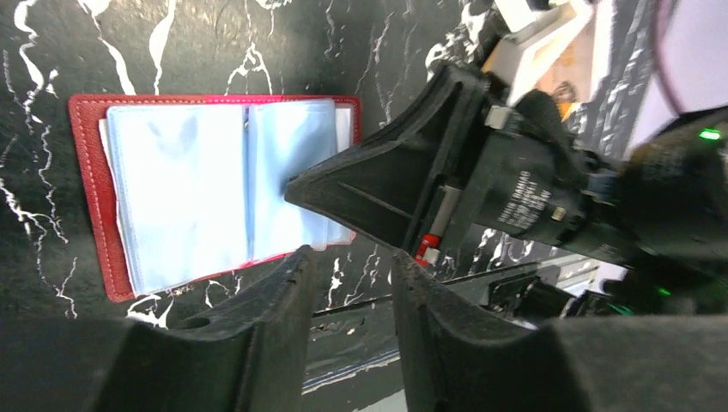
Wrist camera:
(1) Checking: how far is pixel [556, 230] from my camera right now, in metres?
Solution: 0.192 m.
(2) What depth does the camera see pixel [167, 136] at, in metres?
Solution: 0.179 m.
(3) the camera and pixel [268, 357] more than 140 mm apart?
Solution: No.
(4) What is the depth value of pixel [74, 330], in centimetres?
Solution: 3.3 cm.
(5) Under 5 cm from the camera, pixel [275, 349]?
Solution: No.
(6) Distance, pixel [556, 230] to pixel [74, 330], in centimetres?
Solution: 20.5 cm.
